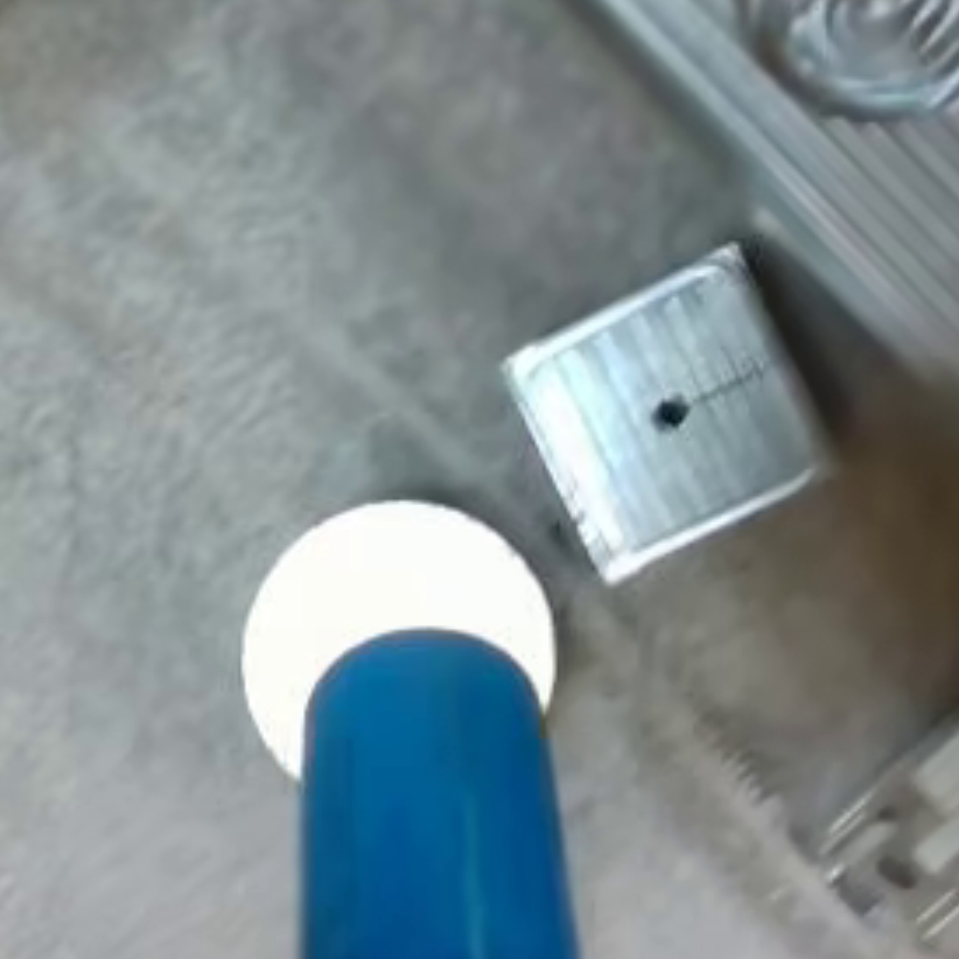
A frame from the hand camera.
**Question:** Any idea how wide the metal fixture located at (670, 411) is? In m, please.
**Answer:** ~0.040 m

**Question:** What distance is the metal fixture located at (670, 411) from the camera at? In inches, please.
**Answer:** ~13.0 in

